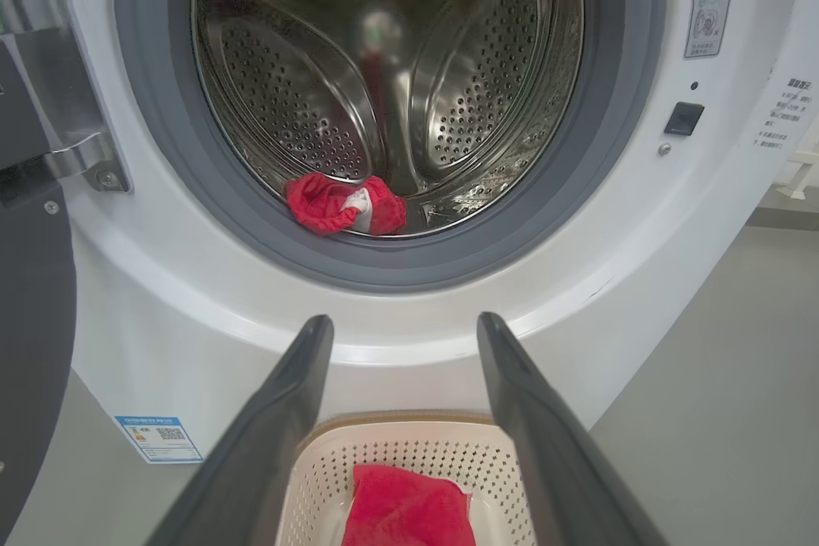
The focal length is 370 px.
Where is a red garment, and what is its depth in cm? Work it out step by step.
Location: (408, 513)
Opposite edges: (352, 505), (469, 505)
Span in pixels = 469 - 352 = 117 px
Real span ~ 13.7 cm
Depth = focal length * real span / span in pixels = 370 * 13.7 / 117 = 43.3 cm
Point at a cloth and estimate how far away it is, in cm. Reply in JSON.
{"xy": [371, 213], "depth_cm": 33.6}
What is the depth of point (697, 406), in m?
0.689
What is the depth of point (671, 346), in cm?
80.2
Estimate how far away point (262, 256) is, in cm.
31.5
